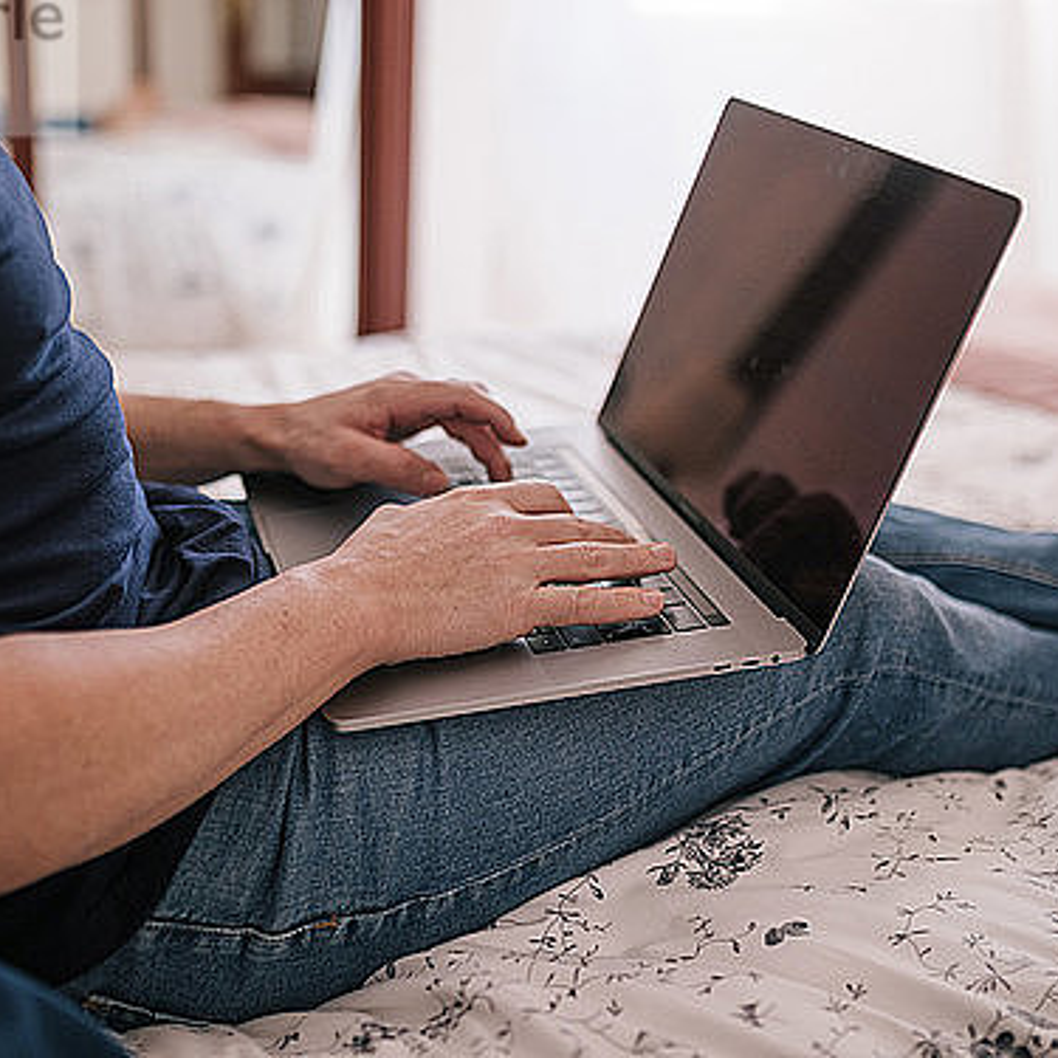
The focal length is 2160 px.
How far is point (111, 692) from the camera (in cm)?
79.8
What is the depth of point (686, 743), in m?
0.96
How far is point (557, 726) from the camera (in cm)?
93.3
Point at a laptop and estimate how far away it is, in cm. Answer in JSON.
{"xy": [726, 421], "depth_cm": 106.1}
